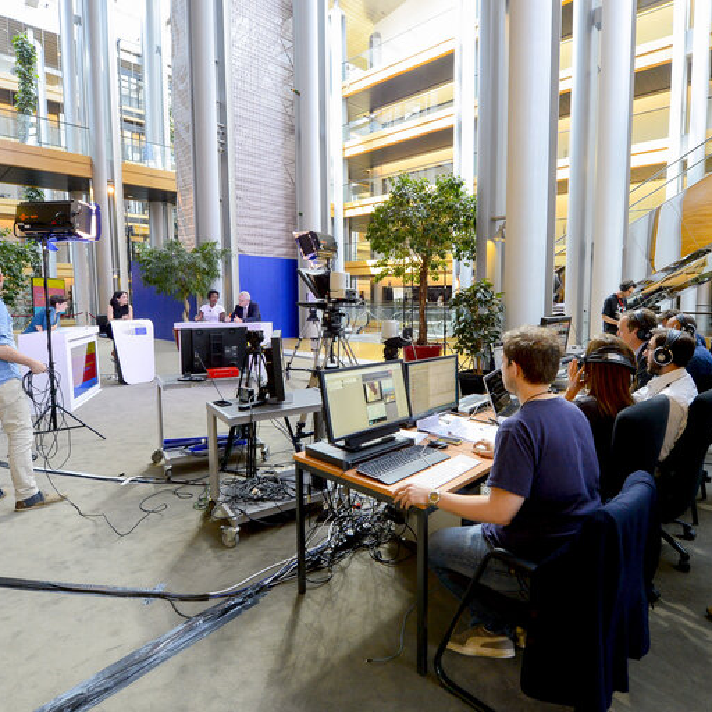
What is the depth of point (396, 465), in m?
2.105
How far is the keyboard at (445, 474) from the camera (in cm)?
207.0
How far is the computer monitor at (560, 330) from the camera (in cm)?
444.1
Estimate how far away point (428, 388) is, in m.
2.692
